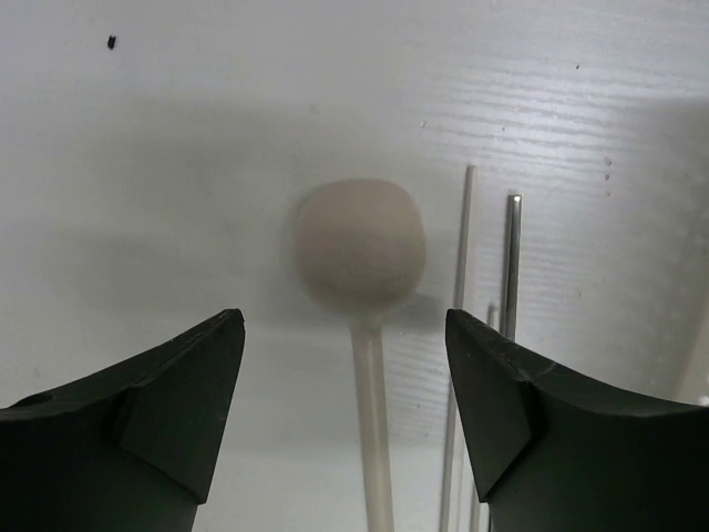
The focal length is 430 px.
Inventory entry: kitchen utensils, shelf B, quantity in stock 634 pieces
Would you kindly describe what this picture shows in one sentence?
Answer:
A beige spoon and some thin rods lie on a pale, shiny surface, with two dark gripper fingers reaching in from the bottom of the view.
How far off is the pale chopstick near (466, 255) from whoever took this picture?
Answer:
about 154 millimetres
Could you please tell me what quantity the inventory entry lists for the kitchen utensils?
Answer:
The entry lists 634 pieces in stock.
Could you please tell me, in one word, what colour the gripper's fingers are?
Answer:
Black
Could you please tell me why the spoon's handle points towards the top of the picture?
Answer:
The spoon's handle actually points towards the bottom of the picture.
